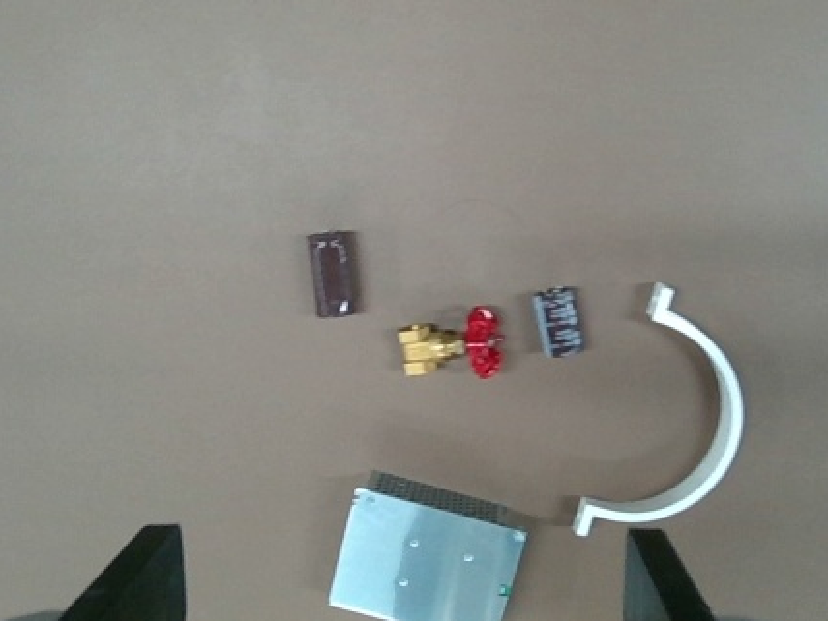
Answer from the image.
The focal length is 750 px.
Can you tell how far the silver box at pixel (428,561) is from the camera (cm)? A rough figure will do. Digits only. -> 56
